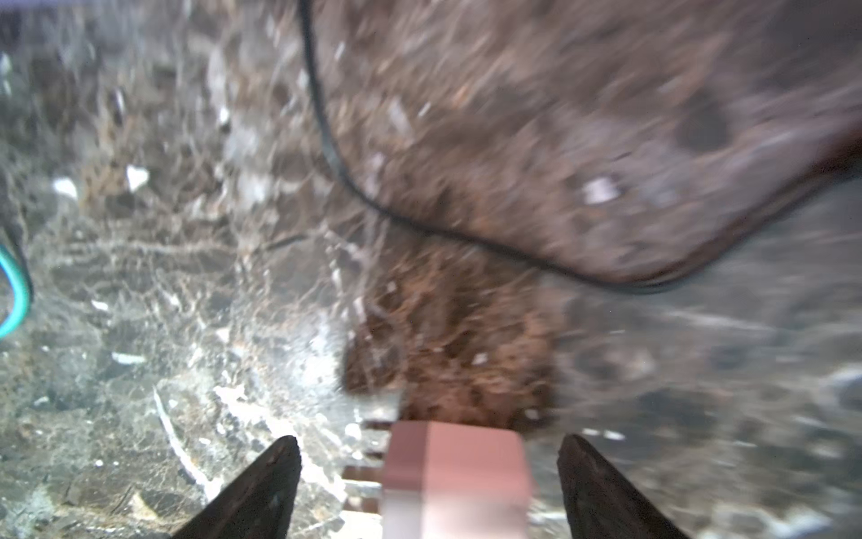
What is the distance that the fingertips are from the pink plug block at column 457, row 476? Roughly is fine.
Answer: Around 1 cm, I'd say.
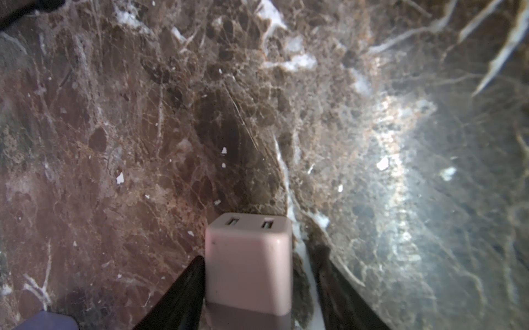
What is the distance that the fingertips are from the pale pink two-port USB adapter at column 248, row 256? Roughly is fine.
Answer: Around 2 cm, I'd say.
